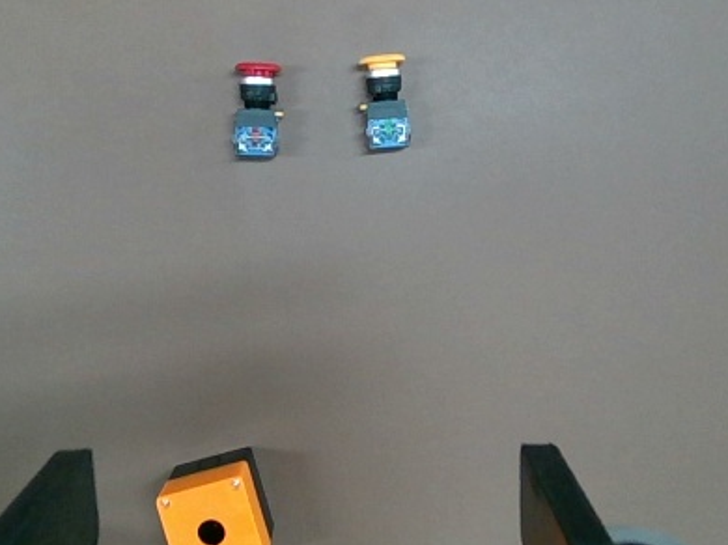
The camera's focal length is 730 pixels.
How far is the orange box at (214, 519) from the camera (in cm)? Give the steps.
Actual size ≈ 8.3 cm
Edges: (162, 534), (265, 506)
Size in pixels = √((265 - 162)² + (534 - 506)²) = 107 px
Distance = focal length × actual size / size in pixels = 730 × 8.3 / 107 = 56.6 cm
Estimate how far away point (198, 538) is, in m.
0.571
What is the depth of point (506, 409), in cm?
63.1
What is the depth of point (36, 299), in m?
0.622
